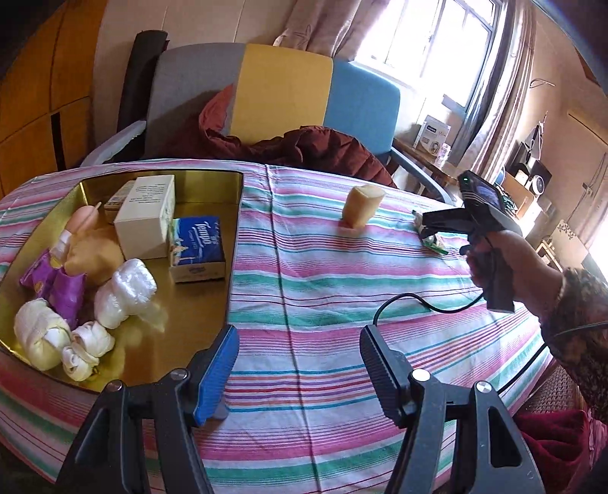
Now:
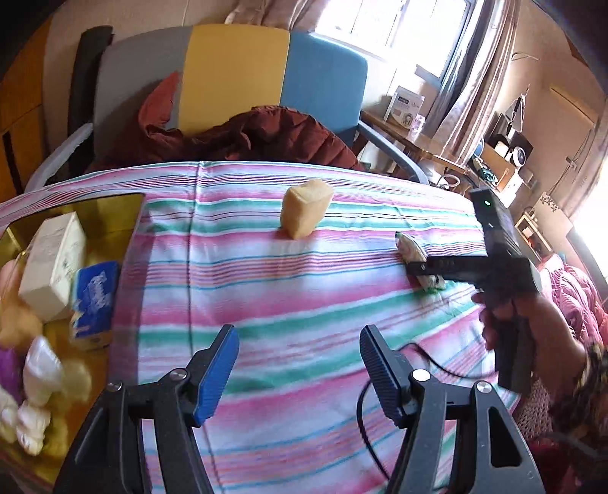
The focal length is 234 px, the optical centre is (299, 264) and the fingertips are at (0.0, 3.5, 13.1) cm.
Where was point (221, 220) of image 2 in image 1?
[294, 208]
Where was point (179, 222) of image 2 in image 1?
[260, 203]
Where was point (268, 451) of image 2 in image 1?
[343, 374]
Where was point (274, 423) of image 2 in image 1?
[349, 350]
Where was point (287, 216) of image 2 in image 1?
[349, 209]
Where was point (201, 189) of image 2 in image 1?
[273, 184]
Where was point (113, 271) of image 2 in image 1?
[215, 223]
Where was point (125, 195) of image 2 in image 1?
[222, 172]
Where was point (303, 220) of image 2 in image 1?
[362, 213]
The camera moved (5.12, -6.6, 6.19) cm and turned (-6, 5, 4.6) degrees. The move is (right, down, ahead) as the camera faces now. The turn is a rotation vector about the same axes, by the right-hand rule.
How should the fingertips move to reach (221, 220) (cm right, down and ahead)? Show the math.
Same point in image 1: (294, 208)
Lens distortion: too large to triangulate
Depth by eye ≈ 27.3 cm
Right of the camera ≈ -9.5 cm
Down from the camera ≈ -5.4 cm
From the fingertips = (right, down, depth) - fingertips = (-9.5, -5.4, 27.3) - (0.0, 3.5, 13.1) = (-9.5, -8.9, 14.2) cm
Is that point where the fingertips would close? no
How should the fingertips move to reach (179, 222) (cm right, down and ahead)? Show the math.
Same point in image 1: (260, 203)
Lens distortion: too large to triangulate
Depth by eye ≈ 25.2 cm
Right of the camera ≈ -14.4 cm
Down from the camera ≈ -5.1 cm
From the fingertips = (right, down, depth) - fingertips = (-14.4, -5.1, 25.2) - (0.0, 3.5, 13.1) = (-14.4, -8.6, 12.1) cm
Is that point where the fingertips would close? no
